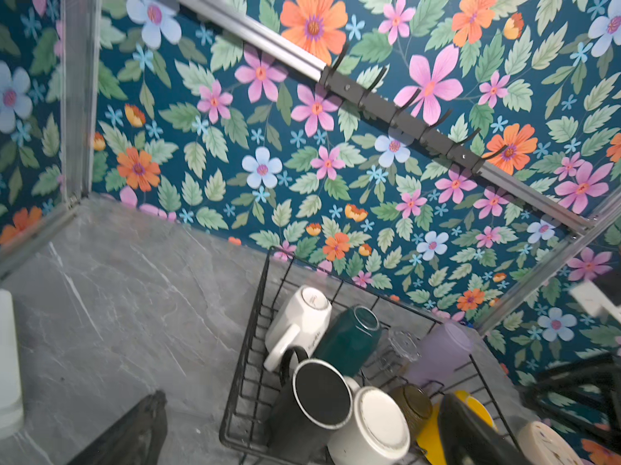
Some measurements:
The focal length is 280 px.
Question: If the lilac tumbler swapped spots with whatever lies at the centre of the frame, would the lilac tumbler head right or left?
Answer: Left.

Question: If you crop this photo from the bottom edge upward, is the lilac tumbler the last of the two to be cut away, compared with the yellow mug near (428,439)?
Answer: Yes.

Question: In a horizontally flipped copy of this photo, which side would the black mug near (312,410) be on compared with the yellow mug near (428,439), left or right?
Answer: Right.

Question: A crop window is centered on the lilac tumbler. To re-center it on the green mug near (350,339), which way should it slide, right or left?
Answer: Left.

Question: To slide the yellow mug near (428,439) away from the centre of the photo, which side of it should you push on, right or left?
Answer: Left.

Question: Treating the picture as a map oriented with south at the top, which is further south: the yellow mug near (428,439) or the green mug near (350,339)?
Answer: The green mug.

